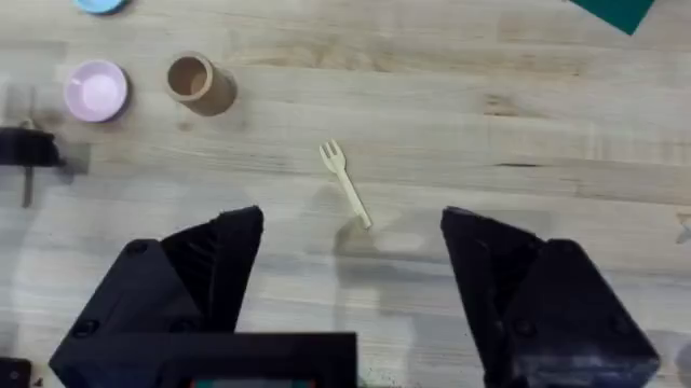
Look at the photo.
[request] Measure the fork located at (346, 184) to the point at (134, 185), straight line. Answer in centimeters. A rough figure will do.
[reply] Straight line: 26cm.
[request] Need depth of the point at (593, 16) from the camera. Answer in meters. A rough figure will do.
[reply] Its depth is about 0.47m.
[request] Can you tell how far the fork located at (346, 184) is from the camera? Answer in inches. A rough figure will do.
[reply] The fork located at (346, 184) sits about 18in away.
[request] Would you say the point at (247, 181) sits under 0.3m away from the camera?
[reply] No
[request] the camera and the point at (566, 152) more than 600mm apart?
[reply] No
